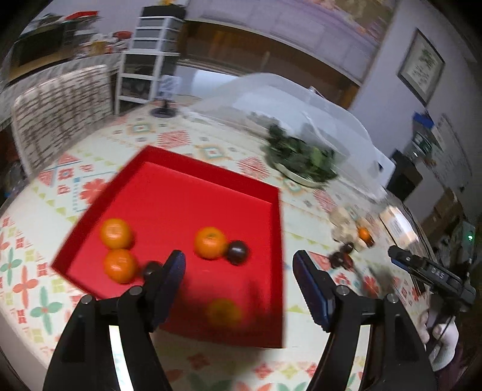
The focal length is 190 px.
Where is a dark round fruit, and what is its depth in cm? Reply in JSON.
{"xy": [238, 251], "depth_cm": 20.4}
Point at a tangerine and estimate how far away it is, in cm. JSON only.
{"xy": [210, 242], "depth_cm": 19.2}
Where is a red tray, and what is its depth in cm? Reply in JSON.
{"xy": [168, 194], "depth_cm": 25.4}
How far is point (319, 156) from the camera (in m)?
0.408
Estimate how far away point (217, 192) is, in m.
0.292
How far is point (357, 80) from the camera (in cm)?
100.5
